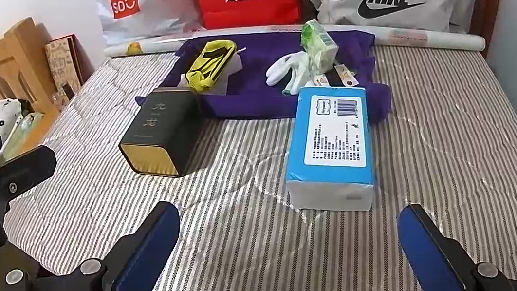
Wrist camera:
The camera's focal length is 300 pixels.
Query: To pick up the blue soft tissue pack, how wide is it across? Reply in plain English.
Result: Approximately 9.2 cm.
